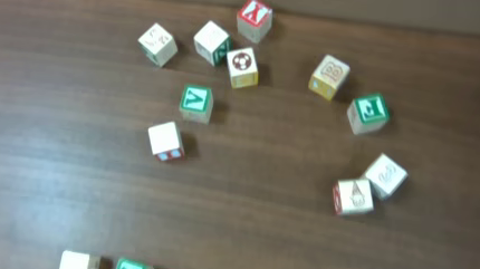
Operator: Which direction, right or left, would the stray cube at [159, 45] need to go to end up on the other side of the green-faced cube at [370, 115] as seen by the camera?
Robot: right
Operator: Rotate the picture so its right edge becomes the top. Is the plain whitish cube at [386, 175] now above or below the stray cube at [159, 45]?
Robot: above
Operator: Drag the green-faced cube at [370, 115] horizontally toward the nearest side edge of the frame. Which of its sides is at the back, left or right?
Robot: left
